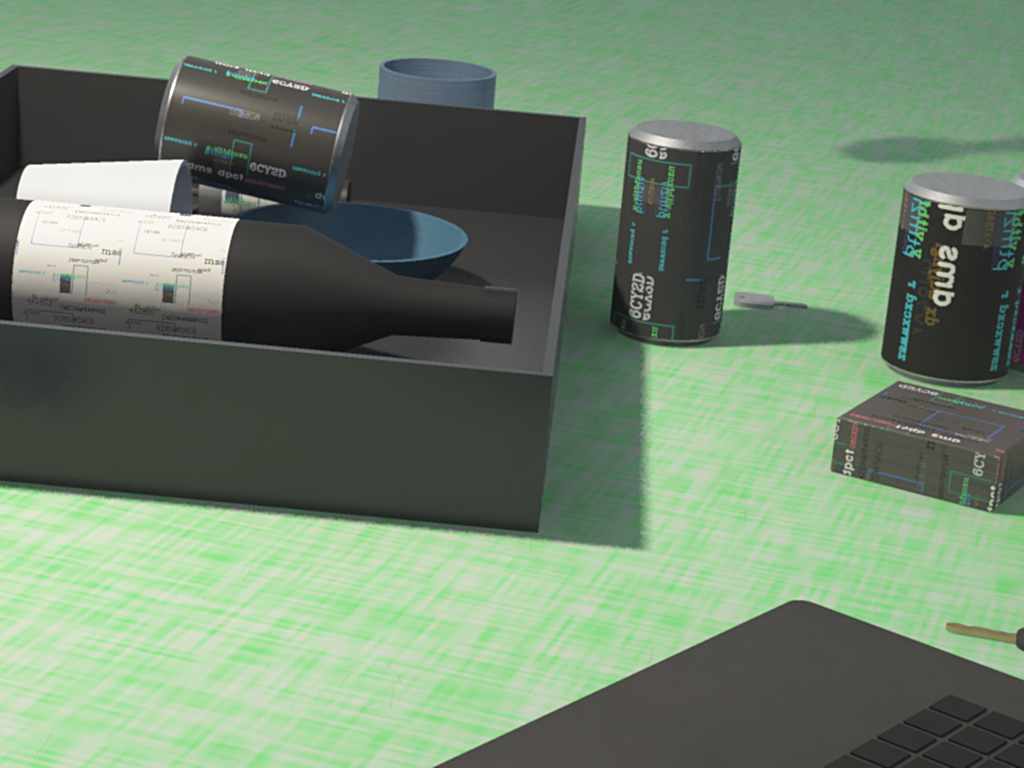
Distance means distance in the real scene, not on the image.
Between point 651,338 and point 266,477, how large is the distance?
36.1 centimetres

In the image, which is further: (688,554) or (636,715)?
(688,554)

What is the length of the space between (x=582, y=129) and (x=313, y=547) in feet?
2.008

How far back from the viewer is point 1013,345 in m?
1.367

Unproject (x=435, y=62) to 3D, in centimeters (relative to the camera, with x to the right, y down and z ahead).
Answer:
(-5.7, -23.8, 172.7)

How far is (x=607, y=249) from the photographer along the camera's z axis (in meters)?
1.568

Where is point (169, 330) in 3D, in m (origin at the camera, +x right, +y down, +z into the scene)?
(-0.179, -0.028, 1.223)

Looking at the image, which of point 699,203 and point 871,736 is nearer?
point 871,736

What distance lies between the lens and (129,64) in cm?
205.6

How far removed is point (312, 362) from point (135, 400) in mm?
83

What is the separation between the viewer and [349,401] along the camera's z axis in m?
1.047

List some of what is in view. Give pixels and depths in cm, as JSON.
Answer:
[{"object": "can", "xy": [258, 133], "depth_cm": 137.2}, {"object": "bottle", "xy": [222, 281], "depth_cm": 121.3}]

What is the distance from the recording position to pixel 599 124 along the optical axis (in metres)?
1.972

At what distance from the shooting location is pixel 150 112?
1.621 meters

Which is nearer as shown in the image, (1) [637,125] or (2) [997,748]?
(2) [997,748]

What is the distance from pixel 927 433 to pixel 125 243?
423mm

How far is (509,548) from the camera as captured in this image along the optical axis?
40.96 inches

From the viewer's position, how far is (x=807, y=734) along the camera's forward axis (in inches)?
33.76
